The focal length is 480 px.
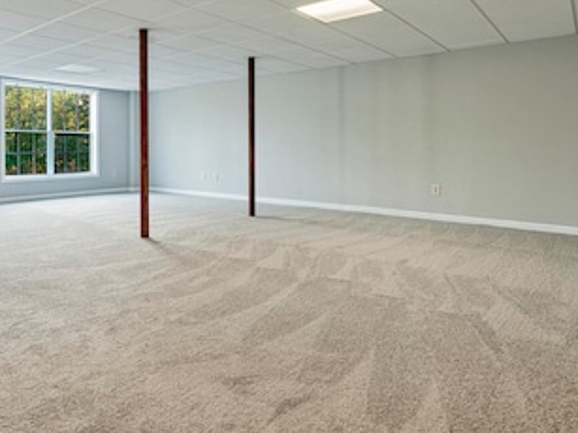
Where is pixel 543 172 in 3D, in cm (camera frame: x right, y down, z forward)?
(309, -60, 661)

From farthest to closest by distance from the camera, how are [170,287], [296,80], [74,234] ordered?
[296,80] > [74,234] > [170,287]

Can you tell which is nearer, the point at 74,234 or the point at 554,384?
the point at 554,384

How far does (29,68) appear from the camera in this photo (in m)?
7.36

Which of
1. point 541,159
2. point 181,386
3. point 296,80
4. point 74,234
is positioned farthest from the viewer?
point 296,80

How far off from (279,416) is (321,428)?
165 millimetres

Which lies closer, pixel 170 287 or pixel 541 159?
pixel 170 287

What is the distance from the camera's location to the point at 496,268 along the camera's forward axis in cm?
465

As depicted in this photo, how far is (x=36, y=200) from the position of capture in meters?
8.72

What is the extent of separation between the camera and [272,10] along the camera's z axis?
4.65m

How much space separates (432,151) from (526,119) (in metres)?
1.22

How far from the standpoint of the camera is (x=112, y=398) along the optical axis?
2.03 metres

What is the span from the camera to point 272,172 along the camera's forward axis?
29.7ft

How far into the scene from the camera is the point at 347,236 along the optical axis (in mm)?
6007

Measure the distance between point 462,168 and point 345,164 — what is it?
70.4 inches

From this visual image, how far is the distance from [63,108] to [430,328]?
29.7ft

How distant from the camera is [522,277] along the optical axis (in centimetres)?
436

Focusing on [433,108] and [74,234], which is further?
[433,108]

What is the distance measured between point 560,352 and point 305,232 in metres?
3.60

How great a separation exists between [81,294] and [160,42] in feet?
12.3

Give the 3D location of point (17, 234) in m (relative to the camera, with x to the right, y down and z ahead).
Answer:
(-3.33, 0.22, 5.49)

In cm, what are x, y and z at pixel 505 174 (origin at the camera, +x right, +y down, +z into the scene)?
(275, -60, 685)

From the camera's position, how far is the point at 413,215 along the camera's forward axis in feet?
25.0
